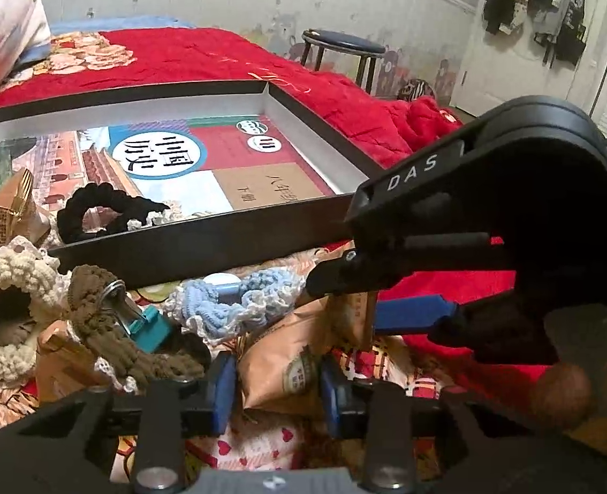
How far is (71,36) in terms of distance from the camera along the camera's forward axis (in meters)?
0.593

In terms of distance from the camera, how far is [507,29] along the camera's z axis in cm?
219.3

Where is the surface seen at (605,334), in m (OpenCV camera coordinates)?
(0.090, 0.024, 0.091)

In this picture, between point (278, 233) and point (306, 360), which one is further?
point (278, 233)

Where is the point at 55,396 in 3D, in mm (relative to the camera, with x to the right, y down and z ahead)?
(-102, 61, 133)

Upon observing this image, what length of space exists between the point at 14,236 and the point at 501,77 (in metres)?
3.041

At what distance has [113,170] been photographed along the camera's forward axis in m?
0.277

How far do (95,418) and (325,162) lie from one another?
294mm

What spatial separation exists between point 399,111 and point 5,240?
49.6 centimetres

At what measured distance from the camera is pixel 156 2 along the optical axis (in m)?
1.073

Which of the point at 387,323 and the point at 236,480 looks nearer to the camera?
the point at 236,480

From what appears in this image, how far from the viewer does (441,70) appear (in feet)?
8.145

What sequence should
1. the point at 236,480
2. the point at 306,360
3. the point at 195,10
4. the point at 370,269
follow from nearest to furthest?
the point at 236,480 → the point at 306,360 → the point at 370,269 → the point at 195,10

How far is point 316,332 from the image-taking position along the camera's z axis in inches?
5.57

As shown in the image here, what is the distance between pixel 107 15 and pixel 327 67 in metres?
1.069

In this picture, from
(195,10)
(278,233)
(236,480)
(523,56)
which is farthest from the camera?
(523,56)

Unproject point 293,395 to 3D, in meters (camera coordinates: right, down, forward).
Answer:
(-0.003, 0.051, 0.131)

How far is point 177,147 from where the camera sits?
0.318 meters

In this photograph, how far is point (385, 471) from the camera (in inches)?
2.40

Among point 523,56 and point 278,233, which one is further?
point 523,56

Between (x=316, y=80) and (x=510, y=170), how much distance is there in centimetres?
54.3

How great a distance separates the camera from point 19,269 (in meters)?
0.137

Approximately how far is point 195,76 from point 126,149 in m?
0.221
